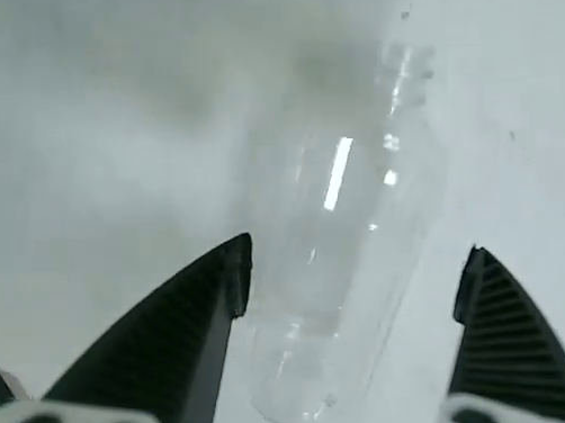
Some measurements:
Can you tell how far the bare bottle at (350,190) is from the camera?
16.1 cm
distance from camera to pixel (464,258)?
17.0 cm
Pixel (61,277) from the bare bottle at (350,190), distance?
10.4 cm
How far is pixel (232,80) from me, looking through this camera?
14.8 cm
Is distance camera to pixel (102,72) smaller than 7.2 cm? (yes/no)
no
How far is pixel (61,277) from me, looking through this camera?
17.8 cm
